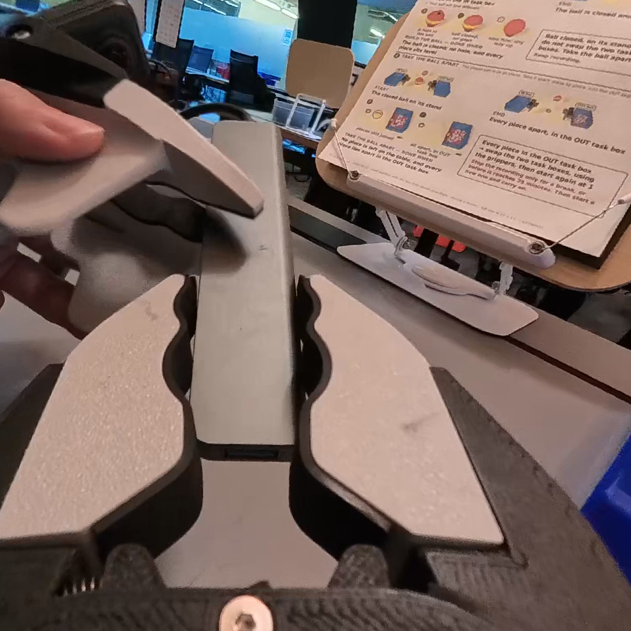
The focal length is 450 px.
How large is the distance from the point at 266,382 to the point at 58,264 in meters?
0.118

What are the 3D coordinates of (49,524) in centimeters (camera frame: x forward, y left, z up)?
(5.9, 3.8, -2.9)

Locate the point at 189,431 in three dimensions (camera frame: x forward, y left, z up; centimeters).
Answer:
(7.6, 2.3, -2.0)

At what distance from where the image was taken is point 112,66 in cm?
12.8

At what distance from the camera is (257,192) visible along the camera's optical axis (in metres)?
0.129

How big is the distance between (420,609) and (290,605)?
0.015 m

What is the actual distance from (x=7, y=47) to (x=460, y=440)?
162mm

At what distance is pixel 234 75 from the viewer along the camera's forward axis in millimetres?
4365

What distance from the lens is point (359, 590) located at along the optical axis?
0.183ft

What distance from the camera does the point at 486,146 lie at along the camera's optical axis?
0.474m

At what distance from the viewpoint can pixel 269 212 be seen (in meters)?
0.149

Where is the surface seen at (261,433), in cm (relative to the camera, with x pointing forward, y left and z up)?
(10.3, 1.3, -2.6)

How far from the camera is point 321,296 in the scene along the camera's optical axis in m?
0.117

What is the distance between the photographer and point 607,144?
444mm

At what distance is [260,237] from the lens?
14.1cm
